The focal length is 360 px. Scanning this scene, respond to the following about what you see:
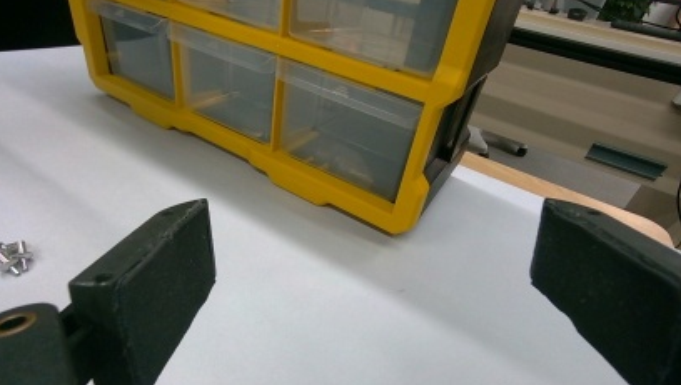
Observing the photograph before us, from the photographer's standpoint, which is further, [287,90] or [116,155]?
[116,155]

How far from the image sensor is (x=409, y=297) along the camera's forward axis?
0.761 ft

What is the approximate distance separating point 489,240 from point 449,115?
0.109 meters

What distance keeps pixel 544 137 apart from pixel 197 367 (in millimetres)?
1386

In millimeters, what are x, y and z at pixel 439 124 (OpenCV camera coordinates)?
(65, -45, 236)

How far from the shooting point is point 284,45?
26.0 cm

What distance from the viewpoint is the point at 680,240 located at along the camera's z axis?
123.0 centimetres

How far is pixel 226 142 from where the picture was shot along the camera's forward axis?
0.334 meters

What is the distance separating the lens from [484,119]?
134.4cm

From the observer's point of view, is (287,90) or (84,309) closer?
(84,309)

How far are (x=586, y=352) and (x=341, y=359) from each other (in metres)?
0.150

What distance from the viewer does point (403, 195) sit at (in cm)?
25.6

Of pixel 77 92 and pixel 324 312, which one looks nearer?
pixel 324 312

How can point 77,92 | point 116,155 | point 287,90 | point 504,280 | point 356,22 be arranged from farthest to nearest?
point 77,92, point 116,155, point 287,90, point 504,280, point 356,22

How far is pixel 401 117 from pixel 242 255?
13.7 centimetres

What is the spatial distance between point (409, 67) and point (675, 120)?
1286 mm

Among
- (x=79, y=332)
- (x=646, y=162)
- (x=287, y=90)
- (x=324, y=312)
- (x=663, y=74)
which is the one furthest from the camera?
(x=646, y=162)

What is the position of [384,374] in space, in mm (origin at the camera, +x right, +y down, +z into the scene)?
(23, 93, 186)

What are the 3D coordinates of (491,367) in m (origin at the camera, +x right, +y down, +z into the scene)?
(0.083, 0.096, 0.198)

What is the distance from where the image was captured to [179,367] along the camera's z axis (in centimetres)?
17.2

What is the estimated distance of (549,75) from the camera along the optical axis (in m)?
1.179

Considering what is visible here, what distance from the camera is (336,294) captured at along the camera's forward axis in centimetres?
22.5

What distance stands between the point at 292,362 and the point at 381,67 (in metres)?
0.181
